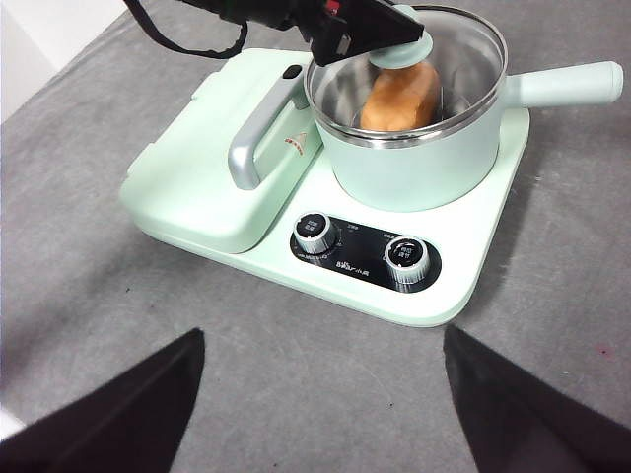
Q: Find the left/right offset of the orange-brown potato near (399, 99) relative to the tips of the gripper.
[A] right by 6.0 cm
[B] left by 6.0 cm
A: A
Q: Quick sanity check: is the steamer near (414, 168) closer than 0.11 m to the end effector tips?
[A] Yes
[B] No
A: B
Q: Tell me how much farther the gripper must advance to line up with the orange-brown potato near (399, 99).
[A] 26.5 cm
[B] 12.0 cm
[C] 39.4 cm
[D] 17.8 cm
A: A
